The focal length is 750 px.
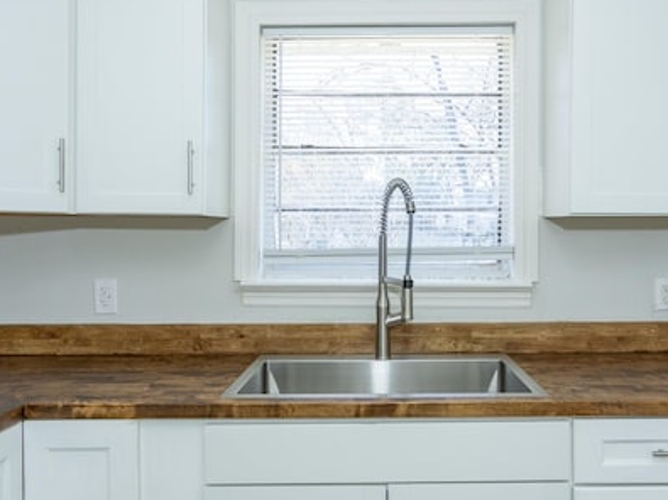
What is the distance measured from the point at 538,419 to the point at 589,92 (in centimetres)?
91

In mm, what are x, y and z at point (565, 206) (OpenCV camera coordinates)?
(659, -123, 2080)

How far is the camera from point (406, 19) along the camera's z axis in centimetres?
235

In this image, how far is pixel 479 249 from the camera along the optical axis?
2398mm

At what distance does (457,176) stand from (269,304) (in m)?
0.74

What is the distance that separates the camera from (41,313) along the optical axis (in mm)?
2460

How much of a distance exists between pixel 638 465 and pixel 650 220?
0.91 meters

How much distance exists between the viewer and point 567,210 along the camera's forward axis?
207 cm

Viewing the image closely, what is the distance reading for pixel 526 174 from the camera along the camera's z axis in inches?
92.4

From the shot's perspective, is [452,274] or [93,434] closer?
[93,434]

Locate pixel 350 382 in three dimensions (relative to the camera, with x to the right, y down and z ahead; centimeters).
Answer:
(5, 41, 233)

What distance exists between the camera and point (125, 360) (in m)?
2.32

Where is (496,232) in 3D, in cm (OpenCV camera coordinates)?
(53, -6, 241)

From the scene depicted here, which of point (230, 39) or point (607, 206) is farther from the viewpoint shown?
point (230, 39)

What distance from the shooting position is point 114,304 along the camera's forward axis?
2445 mm

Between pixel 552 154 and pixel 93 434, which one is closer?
pixel 93 434

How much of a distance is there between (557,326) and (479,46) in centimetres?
94

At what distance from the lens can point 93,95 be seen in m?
2.11

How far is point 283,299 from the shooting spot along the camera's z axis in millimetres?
2408

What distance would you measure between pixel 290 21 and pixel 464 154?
0.70 m

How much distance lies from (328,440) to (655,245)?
4.24 feet
